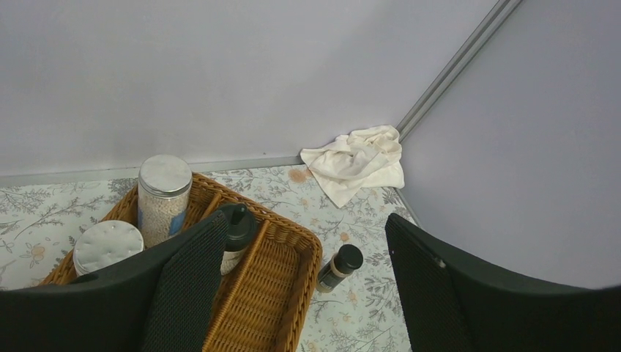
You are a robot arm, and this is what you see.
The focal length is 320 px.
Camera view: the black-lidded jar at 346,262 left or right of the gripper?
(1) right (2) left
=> 1
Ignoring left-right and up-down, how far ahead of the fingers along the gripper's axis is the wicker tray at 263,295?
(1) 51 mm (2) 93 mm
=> 2
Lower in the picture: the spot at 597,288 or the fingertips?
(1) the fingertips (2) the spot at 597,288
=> 2
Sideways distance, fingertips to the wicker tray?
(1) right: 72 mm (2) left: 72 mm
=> 2
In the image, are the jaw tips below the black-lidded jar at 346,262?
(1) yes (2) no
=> 2
